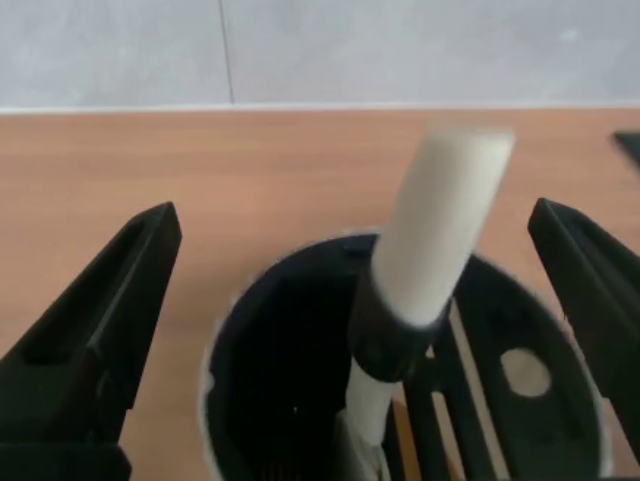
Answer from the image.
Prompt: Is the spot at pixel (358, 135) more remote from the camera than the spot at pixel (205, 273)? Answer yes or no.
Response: yes

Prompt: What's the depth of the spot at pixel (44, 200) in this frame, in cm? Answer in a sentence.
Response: Seen from the camera, the spot at pixel (44, 200) lies at a depth of 49.8 cm.

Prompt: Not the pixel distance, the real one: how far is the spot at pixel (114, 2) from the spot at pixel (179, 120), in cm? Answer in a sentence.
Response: Between the spot at pixel (114, 2) and the spot at pixel (179, 120), the distance is 15.2 cm.

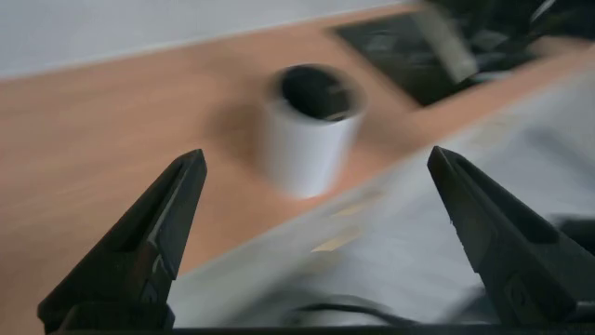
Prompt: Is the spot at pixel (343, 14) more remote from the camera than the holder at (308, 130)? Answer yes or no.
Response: yes

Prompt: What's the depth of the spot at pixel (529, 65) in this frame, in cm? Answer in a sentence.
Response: Seen from the camera, the spot at pixel (529, 65) lies at a depth of 109.4 cm.

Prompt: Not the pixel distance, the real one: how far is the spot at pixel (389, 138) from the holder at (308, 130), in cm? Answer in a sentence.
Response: Between the spot at pixel (389, 138) and the holder at (308, 130), the distance is 38.0 cm.

